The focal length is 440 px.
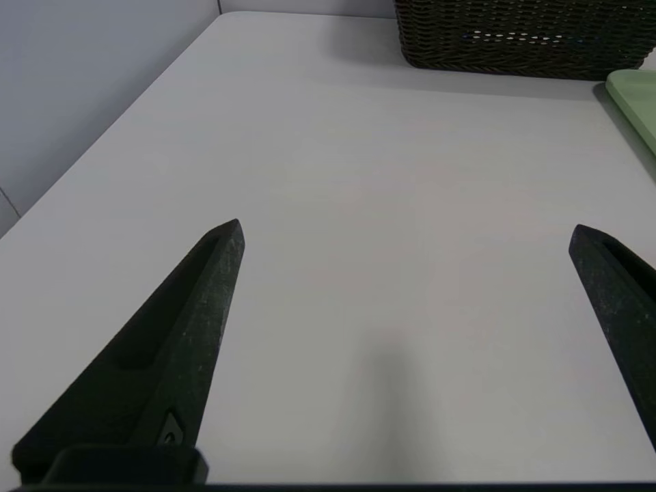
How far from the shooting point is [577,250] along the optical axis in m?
0.12

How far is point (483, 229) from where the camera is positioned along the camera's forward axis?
0.26m

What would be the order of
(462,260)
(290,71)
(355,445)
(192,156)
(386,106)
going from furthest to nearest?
(290,71) → (386,106) → (192,156) → (462,260) → (355,445)

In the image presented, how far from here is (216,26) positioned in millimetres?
532

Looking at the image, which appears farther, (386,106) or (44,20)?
(386,106)

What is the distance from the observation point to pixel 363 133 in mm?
346

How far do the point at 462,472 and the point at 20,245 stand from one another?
26.0 centimetres

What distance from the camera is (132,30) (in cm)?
40.6

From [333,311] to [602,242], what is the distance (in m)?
0.14

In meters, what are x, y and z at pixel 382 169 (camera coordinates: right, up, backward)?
(0.039, 0.054, -0.309)

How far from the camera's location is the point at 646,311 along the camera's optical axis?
3.24 inches

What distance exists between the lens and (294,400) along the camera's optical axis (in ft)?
0.61

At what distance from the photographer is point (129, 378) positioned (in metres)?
0.07

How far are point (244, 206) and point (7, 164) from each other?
15.0 centimetres

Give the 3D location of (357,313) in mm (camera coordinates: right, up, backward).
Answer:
(15, -33, -219)

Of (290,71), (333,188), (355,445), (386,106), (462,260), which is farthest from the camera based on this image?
(290,71)

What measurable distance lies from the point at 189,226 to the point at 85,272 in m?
0.06

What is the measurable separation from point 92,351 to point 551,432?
0.20 meters

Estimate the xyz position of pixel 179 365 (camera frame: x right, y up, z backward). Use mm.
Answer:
(-26, -21, -82)

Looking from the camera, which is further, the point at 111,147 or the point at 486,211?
the point at 111,147

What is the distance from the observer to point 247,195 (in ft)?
0.95

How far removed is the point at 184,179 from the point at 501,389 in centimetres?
23.6

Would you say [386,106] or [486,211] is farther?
[386,106]
